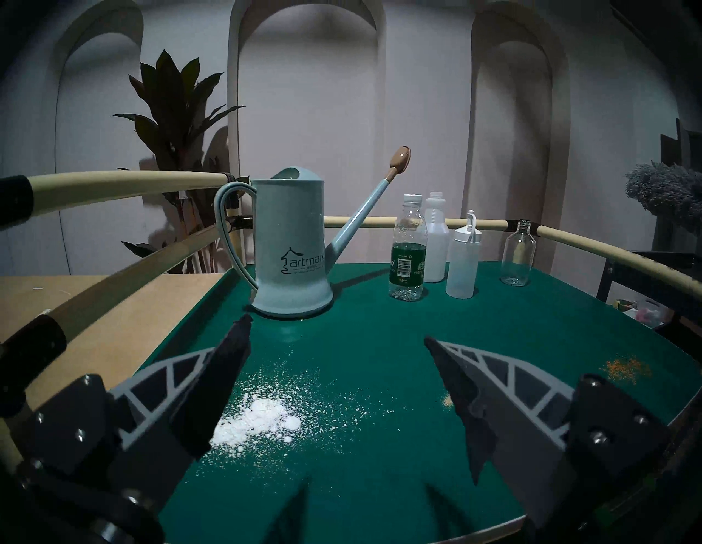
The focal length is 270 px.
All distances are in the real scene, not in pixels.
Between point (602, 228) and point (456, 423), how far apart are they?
2466mm

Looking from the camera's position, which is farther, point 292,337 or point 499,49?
point 499,49

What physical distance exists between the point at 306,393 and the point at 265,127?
1.576 meters

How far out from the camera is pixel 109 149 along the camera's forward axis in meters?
1.336

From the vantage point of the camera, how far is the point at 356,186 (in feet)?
5.286

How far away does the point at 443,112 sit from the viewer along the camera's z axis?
1374 mm

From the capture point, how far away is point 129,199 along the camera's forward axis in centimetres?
142.4

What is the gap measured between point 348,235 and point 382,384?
0.967ft

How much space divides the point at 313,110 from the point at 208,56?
0.615 metres

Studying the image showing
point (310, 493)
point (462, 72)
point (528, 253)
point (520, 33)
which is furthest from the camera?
point (520, 33)

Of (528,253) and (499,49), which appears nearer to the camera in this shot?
(528,253)

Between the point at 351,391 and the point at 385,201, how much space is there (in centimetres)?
134.0

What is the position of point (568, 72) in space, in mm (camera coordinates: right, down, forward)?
(1531, -1354, 1384)

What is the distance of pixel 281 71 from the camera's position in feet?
4.520

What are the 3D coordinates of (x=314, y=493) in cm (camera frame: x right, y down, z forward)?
(-2.2, 15.7, 16.7)

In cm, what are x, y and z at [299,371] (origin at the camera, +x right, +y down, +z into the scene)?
(-5.2, 11.4, 29.6)

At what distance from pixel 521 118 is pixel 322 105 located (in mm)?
1359

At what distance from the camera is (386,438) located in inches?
8.43

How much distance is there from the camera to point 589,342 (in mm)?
341

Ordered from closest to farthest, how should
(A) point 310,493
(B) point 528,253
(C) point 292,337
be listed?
(A) point 310,493, (C) point 292,337, (B) point 528,253

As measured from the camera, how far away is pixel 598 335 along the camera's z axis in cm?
35.5

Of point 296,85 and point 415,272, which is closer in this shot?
point 415,272

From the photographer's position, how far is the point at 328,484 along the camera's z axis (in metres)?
0.174
